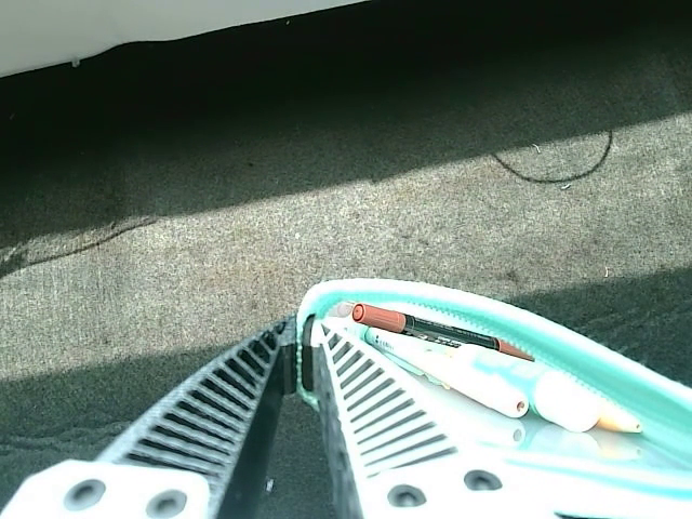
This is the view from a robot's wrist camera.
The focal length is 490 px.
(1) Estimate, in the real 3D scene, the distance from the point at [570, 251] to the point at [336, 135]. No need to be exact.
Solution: 0.12 meters
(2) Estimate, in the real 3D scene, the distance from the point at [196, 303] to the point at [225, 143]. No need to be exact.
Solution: 0.08 meters
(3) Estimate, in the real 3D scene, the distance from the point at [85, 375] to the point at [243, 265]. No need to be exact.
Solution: 0.09 meters
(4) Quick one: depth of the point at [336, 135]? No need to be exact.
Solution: 0.24 meters
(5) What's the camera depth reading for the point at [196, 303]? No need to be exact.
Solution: 0.24 meters
